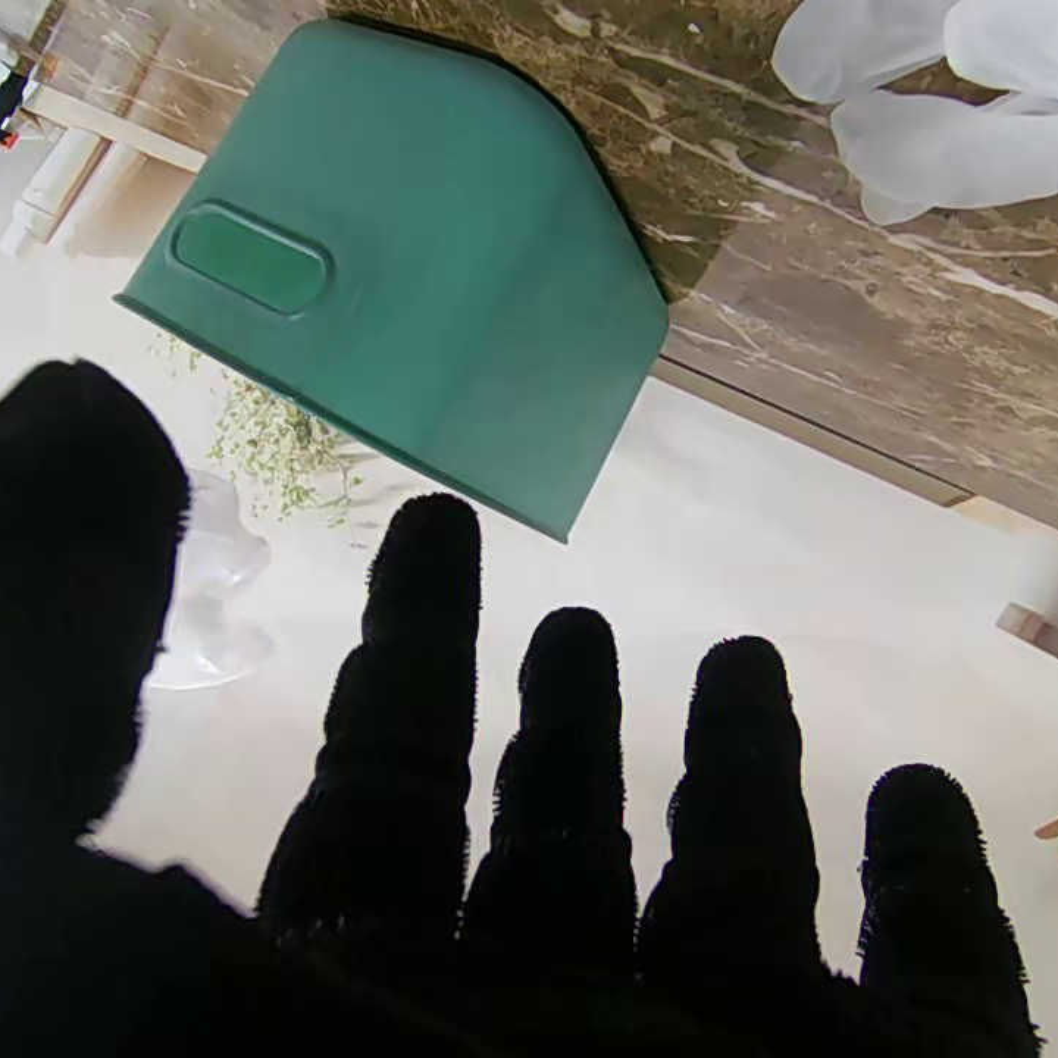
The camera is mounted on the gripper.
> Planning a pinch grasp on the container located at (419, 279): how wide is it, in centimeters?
14.7 cm
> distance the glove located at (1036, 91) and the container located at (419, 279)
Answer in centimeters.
18.5 cm
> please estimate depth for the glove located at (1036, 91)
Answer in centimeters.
16.4 cm
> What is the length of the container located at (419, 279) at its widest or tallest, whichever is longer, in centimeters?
24.3 cm
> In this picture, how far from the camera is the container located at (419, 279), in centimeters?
28.6 cm
